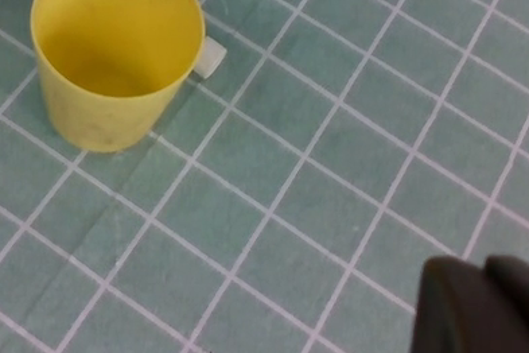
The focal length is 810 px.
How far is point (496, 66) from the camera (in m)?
0.50
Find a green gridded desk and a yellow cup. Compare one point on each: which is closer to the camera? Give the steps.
Green gridded desk: at (372, 41), depth ≈ 49.4 cm
Yellow cup: at (113, 47), depth ≈ 43.6 cm
Depths: 43.6 < 49.4
Closer: yellow cup
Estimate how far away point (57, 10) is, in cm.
39.2
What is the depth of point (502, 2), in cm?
52.8
